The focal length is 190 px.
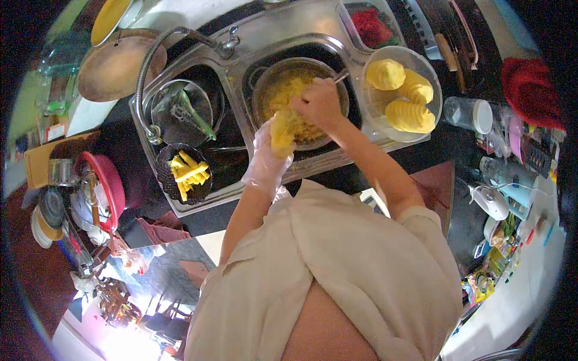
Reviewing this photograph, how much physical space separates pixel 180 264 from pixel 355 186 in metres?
2.30

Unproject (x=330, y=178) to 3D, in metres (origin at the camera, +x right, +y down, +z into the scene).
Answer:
(0.115, -0.017, 0.495)

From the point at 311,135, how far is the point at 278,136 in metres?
0.22

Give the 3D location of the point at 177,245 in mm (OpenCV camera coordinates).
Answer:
(-1206, 662, 1692)

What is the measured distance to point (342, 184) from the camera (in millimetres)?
487

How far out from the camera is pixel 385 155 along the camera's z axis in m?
0.35

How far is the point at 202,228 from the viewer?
593 mm

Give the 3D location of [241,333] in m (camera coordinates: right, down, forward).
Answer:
(-0.050, 0.160, 0.147)

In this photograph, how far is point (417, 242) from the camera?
19.0 centimetres

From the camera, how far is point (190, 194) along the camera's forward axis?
55.1 cm

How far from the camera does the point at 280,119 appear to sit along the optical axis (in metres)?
0.38

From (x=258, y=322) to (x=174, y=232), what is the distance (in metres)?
0.61

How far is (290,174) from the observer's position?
1.642 feet

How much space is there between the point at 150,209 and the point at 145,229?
0.423ft

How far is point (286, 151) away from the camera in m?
0.38

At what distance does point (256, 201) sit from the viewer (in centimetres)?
36.2
